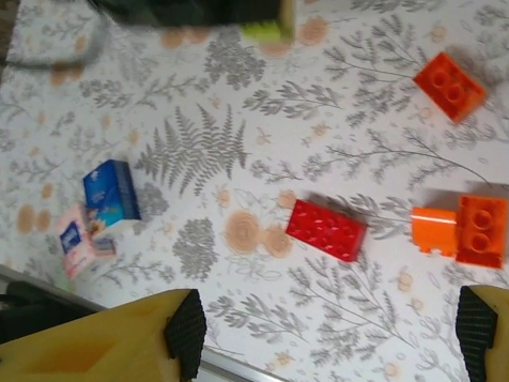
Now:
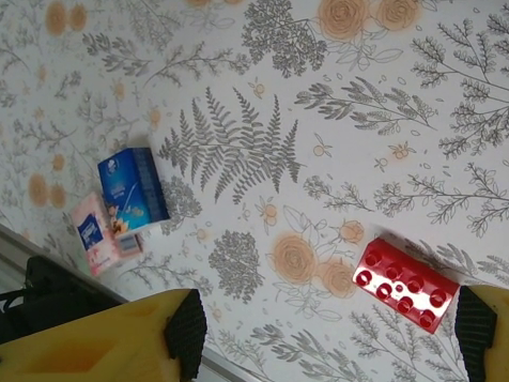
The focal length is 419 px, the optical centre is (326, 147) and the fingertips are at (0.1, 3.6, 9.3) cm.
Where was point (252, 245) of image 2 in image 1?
[209, 228]
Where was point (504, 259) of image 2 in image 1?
[398, 197]
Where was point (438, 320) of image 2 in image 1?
[354, 257]
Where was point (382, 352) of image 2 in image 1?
[314, 298]
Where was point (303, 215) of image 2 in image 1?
[249, 194]
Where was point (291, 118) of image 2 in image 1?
[240, 119]
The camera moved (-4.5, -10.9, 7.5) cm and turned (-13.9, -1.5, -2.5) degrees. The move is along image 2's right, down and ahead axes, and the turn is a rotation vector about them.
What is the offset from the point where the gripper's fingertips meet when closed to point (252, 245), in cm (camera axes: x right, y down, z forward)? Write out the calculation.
In image 1: (209, 228)
Lens distortion: small
Without the rotation = (209, 228) rotated by (13.9, 1.5, 2.5) degrees = (221, 120)
Disparity in y = 120 − 245 = -125 px
Pixels from centre = 120 − 147 = -27 px
Depth = (focal length × move down − pixels from centre × move ahead) ÷ disparity = (419 × (-10.9) − (-27) × 7.5) ÷ (-125) = (-4567.1 − (-202.5)) ÷ (-125) = -4364.6 ÷ (-125) = 34.9 cm
Right of the camera = (x − centre x) × depth ÷ focal length = (252 − 326) × 34.9 ÷ 419 = -6.2 cm
Down from the camera = (y − centre y) × depth ÷ focal length = (245 − 147) × 34.9 ÷ 419 = 8.2 cm
From the fingertips = (right, down, depth) − fingertips = (-6.2, 8.2, 34.9) − (0.1, 3.6, 9.3) = (-6.3, 4.6, 25.6) cm
Between the fingers? no
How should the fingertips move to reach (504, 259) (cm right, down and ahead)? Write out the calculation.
In image 1: (398, 197)
Lens distortion: small
Without the rotation = (398, 197) rotated by (13.9, 1.5, 2.5) degrees = (409, 98)
Disparity in y = 98 − 259 = -161 px
Pixels from centre = 98 − 147 = -49 px
Depth = (focal length × move down − pixels from centre × move ahead) ÷ disparity = (419 × (-10.9) − (-49) × 7.5) ÷ (-161) = (-4567.1 − (-367.5)) ÷ (-161) = -4199.6 ÷ (-161) = 26.1 cm
Right of the camera = (x − centre x) × depth ÷ focal length = (504 − 326) × 26.1 ÷ 419 = 11.1 cm
Down from the camera = (y − centre y) × depth ÷ focal length = (259 − 147) × 26.1 ÷ 419 = 7.0 cm
From the fingertips = (right, down, depth) − fingertips = (11.1, 7.0, 26.1) − (0.1, 3.6, 9.3) = (11.0, 3.4, 16.8) cm
Between the fingers? no
